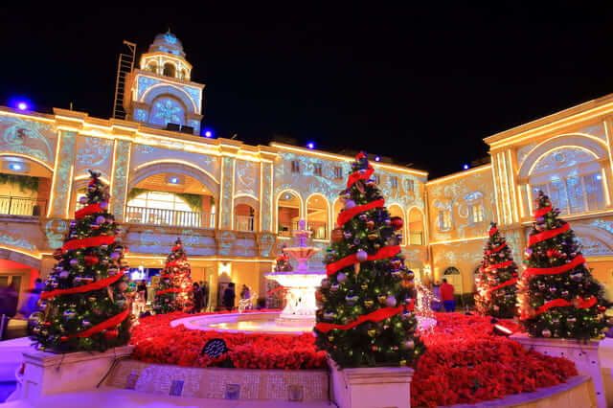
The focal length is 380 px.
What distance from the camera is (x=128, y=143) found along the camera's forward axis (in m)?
17.4

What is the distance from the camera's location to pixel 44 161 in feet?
51.6

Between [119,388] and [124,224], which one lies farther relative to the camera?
[124,224]

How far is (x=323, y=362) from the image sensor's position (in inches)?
181

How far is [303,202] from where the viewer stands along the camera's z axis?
21.2m

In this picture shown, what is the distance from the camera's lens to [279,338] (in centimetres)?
595

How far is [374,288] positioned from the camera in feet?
13.8

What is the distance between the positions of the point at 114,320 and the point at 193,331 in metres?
1.61

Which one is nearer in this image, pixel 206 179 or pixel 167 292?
pixel 167 292

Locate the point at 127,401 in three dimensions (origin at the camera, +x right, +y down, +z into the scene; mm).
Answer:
(-2019, 2235, 4285)

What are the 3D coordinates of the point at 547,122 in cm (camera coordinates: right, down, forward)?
(1108, -377, 1744)

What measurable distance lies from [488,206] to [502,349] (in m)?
17.2

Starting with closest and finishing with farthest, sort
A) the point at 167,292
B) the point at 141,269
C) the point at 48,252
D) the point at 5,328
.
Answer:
the point at 5,328
the point at 167,292
the point at 48,252
the point at 141,269

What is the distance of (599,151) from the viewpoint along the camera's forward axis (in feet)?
53.1

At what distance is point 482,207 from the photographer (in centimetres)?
2153

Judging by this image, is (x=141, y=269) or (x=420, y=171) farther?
(x=420, y=171)

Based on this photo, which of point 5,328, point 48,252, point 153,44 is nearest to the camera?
point 5,328

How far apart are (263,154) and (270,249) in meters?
5.00

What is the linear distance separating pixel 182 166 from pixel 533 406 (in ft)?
56.6

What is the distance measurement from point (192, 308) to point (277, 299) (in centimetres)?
553

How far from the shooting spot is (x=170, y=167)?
18.3 m

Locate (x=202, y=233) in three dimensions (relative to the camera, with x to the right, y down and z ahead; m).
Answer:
(-4.95, 1.39, 18.05)

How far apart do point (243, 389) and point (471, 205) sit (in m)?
20.7
